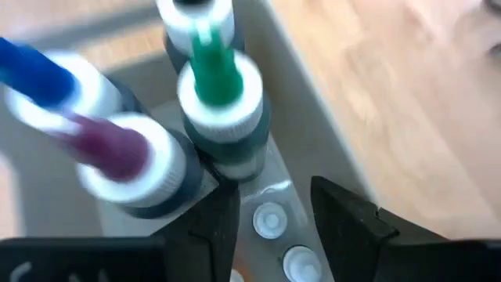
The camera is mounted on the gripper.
[request] In which direction and by how much should the end effector translate sideways to align with the white cap near <301, 262>? Use centimetres.
[reply] 1.8cm right
[request] How far forward is the white cap near <301, 262>, measured from the fingertips along where the gripper points? Use centimetres.
[reply] 1.6cm
